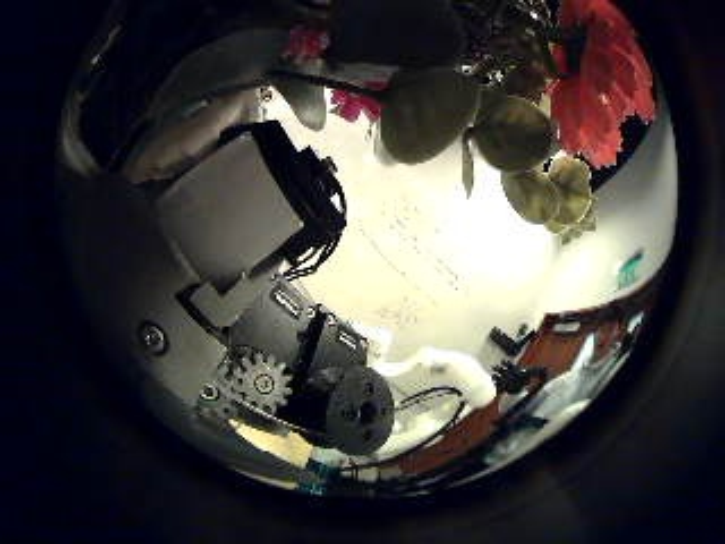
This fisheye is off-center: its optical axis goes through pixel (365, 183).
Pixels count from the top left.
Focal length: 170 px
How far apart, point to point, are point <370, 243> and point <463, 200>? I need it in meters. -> approx. 0.97 metres
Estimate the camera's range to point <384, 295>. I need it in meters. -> approx. 1.09 metres
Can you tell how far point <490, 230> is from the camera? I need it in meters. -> approx. 1.34 metres
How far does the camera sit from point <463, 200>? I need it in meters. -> approx. 1.50 metres
